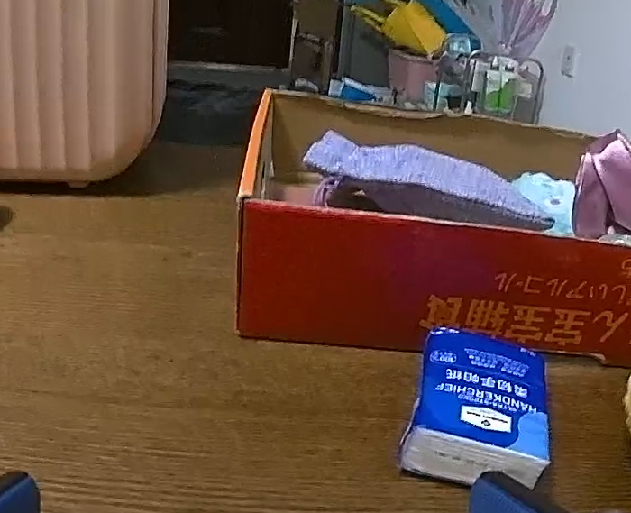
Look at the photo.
camera distance difference the spot at x=196, y=123 vs the blue handkerchief pack at x=481, y=418 - 100.8 cm.
the blue handkerchief pack at x=481, y=418 to the spot at x=452, y=176 dist - 14.8 cm.
range to the spot at x=225, y=352 - 30.9 cm.
closer to viewer the spot at x=559, y=465 vs the spot at x=452, y=176 - The spot at x=559, y=465.
nearer of the spot at x=134, y=466 and the spot at x=130, y=238 - The spot at x=134, y=466.
